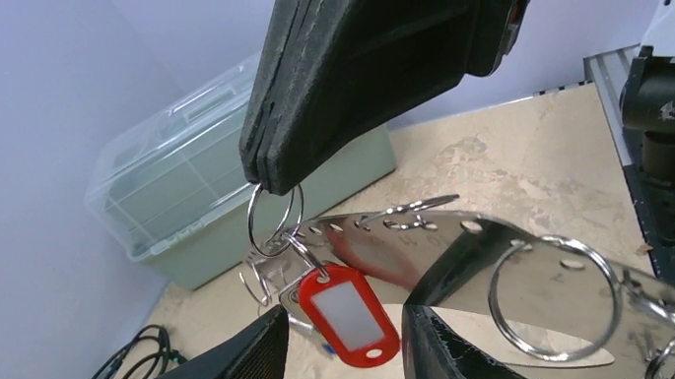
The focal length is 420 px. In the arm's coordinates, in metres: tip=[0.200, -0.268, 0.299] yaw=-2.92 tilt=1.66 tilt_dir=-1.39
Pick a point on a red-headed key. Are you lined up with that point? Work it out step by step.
Red-headed key: at (341, 305)
Spot straight below the gripper: below the picture
Gap right in the picture ≈ 0.004 m
Gap up in the picture ≈ -0.009 m (as if seen from straight overhead; perspective puts the point's pixel above the landing spot)
Picture right, in the arm's axes = (cos(yaw), sin(yaw)) = (cos(-2.92), sin(-2.92)) = (-0.976, -0.220)
Picture up, in the arm's axes = (-sin(yaw), cos(yaw)) = (0.220, -0.976)
Move = gap right × picture right + gap up × picture up = 0.004 × (-0.976, -0.220) + (-0.009) × (0.220, -0.976) = (-0.006, 0.008) m
New position = tip + move = (0.200, -0.268) + (-0.006, 0.008) = (0.194, -0.260) m
Distance to move = √((-0.006)² + 0.008²) = 0.010 m
Lined up (within 0.02 m)? 0.010 < 0.02, so yes
